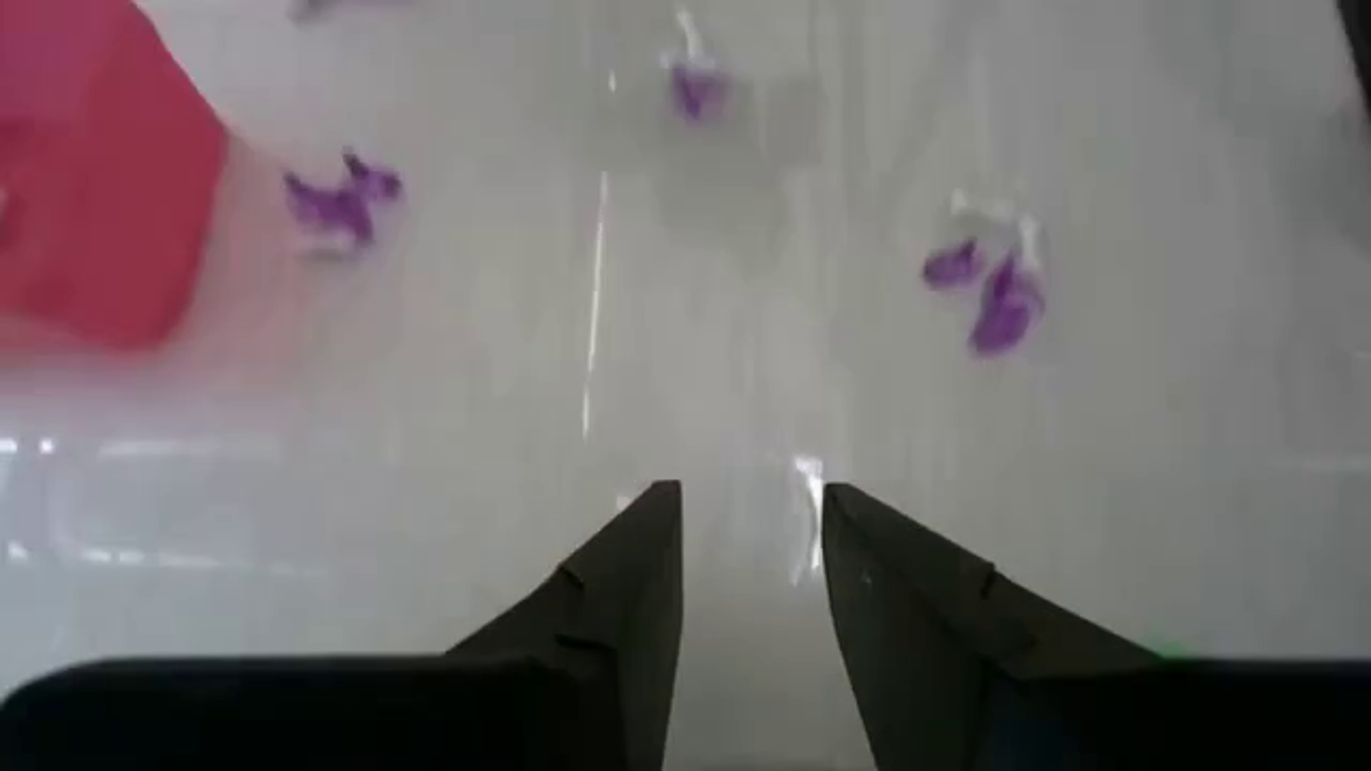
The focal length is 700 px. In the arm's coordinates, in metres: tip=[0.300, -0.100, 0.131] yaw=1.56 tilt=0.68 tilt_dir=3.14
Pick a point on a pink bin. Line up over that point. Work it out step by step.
Pink bin: at (112, 129)
Going straight down, the gripper lands at: (726, 574)
Error right in the picture ≈ -0.205 m
Error up in the picture ≈ 0.141 m
Picture right, in the arm's axes = (cos(yaw), sin(yaw)) = (cos(1.56), sin(1.56)) = (0.011, 1.000)
Picture up, in the arm's axes = (-sin(yaw), cos(yaw)) = (-1.000, 0.011)
Move = error right * picture right + error up * picture up = -0.205 * (0.011, 1.000) + 0.141 * (-1.000, 0.011) = (-0.143, -0.203) m
Target = tip + move = (0.300, -0.100) + (-0.143, -0.203) = (0.157, -0.303) m
Distance to move = sqrt((-0.143)^2 + (-0.203)^2) = 0.248 m
Lined up before the move (within 0.02 m)? 0.248 >= 0.02, so no
